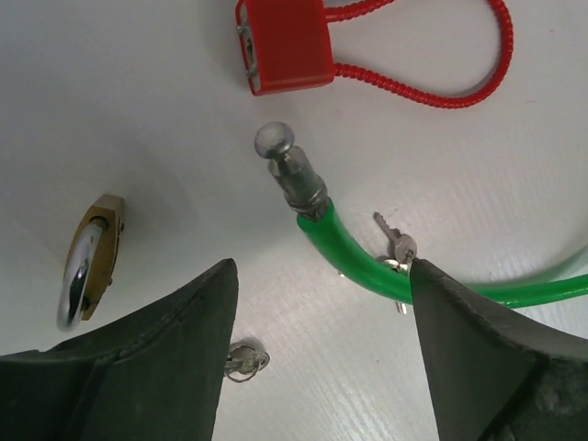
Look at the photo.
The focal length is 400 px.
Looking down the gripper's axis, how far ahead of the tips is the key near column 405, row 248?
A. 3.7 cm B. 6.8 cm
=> A
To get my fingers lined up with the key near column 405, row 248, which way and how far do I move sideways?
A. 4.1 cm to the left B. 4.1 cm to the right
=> B
